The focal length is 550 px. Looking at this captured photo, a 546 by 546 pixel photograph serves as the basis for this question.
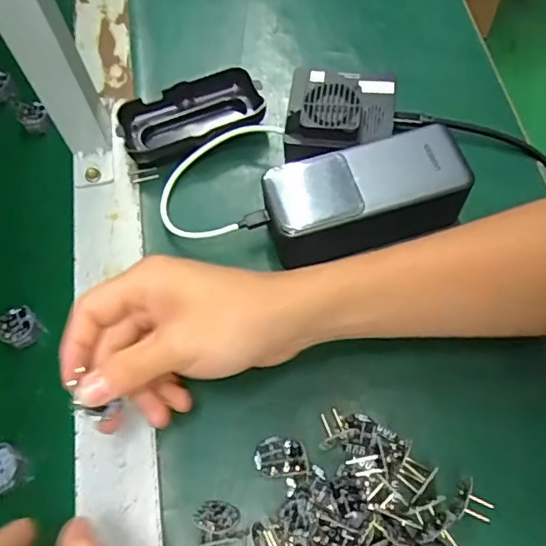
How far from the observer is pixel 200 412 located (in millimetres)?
344

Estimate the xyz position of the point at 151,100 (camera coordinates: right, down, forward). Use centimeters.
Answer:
(-9.5, -13.4, 42.6)

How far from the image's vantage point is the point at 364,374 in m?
0.350

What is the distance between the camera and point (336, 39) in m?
0.460

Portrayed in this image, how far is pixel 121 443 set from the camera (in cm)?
33.7

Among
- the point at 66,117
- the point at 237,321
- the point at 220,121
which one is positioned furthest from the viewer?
the point at 220,121

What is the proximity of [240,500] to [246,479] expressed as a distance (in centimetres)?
1.2

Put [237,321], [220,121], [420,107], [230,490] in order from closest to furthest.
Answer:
[237,321], [230,490], [220,121], [420,107]

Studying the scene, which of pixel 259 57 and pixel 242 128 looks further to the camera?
pixel 259 57

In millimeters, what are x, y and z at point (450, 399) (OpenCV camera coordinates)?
(111, 79, 343)

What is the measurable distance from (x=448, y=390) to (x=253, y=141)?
0.759 ft

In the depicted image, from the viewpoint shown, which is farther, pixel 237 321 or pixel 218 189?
pixel 218 189

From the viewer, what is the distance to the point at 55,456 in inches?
13.96

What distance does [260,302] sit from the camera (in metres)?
0.282

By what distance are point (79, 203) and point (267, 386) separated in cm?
19.8

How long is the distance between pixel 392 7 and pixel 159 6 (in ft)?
0.669

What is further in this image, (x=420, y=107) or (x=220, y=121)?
(x=420, y=107)

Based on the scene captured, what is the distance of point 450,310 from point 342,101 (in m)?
0.165

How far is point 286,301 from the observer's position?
0.285m

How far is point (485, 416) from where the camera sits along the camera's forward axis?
338 mm

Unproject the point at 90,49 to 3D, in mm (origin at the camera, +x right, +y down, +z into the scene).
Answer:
(-157, -192, 473)

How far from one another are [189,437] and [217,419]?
0.020 metres

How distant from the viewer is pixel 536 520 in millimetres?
312
